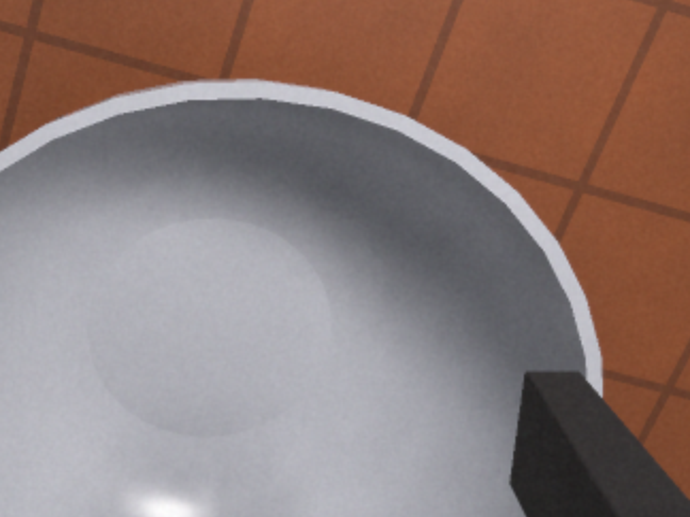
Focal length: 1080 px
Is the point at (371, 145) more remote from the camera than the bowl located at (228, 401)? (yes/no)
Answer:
No
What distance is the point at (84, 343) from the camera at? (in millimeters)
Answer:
261 mm.
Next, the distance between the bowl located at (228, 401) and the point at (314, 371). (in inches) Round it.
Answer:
Around 1 in, point to point.
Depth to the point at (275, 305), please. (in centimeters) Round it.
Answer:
27 cm, roughly.
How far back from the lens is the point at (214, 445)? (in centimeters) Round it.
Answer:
It's roughly 28 cm from the lens.
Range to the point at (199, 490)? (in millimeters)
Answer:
Approximately 279 mm.
